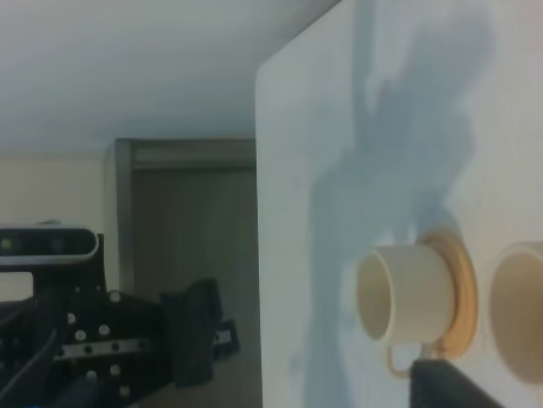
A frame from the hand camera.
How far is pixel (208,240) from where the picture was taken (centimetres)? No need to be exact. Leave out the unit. 101
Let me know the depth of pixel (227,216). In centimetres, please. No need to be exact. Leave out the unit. 103
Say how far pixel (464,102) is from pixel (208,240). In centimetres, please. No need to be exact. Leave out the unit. 63
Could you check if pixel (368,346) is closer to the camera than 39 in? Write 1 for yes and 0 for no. 1
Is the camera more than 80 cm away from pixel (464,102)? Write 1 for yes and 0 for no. 0
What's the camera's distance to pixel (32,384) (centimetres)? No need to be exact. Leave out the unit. 33
